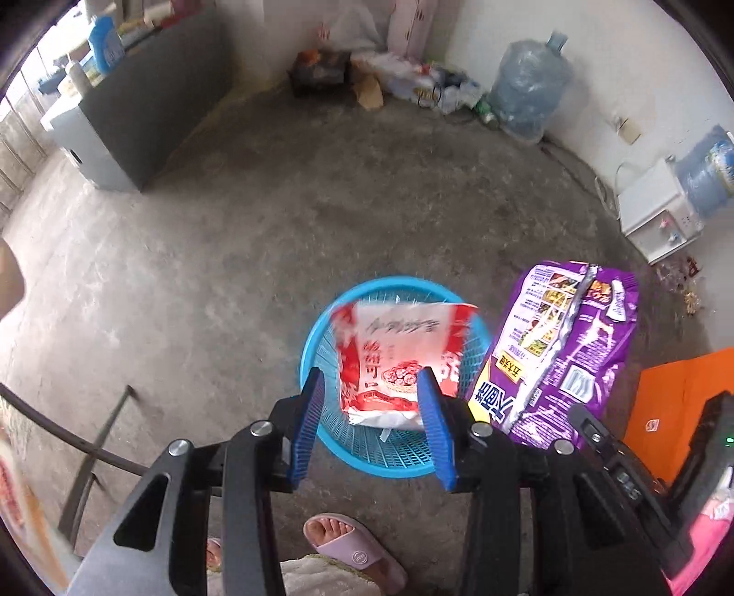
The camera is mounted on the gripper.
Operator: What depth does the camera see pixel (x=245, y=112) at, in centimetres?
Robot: 71.6cm
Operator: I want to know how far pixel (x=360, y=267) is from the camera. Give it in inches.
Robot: 23.3in
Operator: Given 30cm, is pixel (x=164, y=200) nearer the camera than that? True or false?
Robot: false
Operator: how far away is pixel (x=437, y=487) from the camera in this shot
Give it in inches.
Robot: 18.9in
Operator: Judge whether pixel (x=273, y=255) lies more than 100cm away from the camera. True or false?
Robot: false
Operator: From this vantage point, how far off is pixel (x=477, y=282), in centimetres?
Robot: 61.8cm
